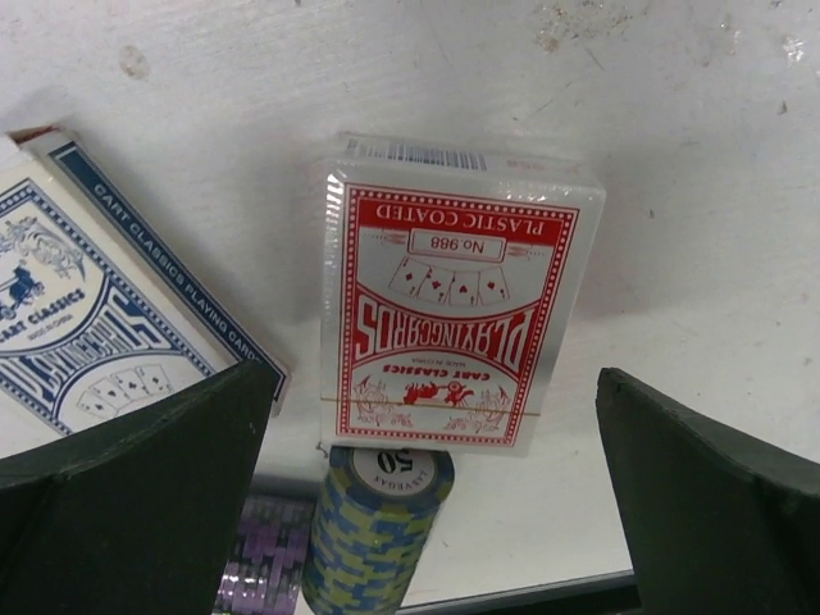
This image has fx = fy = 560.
A gripper closing on the red card deck seen at 449,309 needs an opening of about 6.5 centimeters.
Along the camera's viewing axis, the red card deck seen at 449,309 is 14.4 centimeters out.
Relative to the camera, the blue card deck seen at 51,309 sits at a depth of 13.9 centimeters.
The Euclidean distance from the blue card deck seen at 51,309 to the red card deck seen at 449,309 measures 10.1 centimeters.
